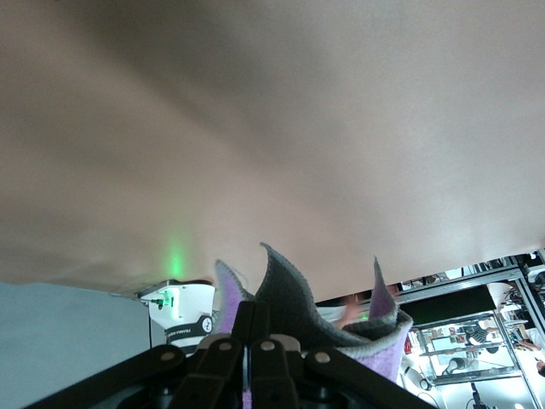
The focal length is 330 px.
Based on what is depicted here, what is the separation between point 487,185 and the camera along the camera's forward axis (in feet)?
2.00

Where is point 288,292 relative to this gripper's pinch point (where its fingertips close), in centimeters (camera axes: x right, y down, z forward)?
(1.8, -1.3, 2.7)

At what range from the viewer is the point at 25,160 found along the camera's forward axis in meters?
0.38

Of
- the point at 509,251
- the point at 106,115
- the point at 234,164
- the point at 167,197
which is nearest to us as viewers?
the point at 106,115

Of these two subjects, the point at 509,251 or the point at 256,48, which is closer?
the point at 256,48

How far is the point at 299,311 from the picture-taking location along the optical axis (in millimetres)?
189

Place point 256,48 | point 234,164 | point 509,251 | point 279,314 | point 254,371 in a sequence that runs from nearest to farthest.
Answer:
point 254,371 < point 279,314 < point 256,48 < point 234,164 < point 509,251

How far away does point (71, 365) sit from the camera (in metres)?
0.89

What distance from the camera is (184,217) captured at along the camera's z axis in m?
0.56

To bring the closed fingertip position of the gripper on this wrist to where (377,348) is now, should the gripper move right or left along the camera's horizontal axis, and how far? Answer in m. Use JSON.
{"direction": "right", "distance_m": 0.069}

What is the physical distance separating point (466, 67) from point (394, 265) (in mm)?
780

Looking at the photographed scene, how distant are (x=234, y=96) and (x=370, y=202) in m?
0.36

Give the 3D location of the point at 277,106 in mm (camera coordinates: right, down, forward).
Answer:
(2, -110, 357)

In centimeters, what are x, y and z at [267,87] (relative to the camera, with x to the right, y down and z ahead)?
(-0.7, -12.2, 33.2)

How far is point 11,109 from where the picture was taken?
1.022ft

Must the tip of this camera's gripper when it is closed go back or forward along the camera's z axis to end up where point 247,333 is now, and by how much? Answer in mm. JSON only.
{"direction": "back", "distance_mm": 35}

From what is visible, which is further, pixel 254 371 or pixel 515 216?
pixel 515 216

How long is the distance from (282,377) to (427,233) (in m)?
0.80

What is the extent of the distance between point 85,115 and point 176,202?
0.659 ft

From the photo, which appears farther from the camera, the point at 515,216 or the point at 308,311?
the point at 515,216

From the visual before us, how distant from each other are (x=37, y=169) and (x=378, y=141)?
0.43 m

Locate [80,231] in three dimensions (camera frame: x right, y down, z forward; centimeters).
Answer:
(-32.4, 3.8, 54.5)

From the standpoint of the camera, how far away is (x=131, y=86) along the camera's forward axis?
1.011ft

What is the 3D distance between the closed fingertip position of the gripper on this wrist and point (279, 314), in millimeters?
26

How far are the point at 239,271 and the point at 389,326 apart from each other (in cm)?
69.2

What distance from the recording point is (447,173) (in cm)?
54.7

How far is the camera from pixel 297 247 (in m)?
0.77
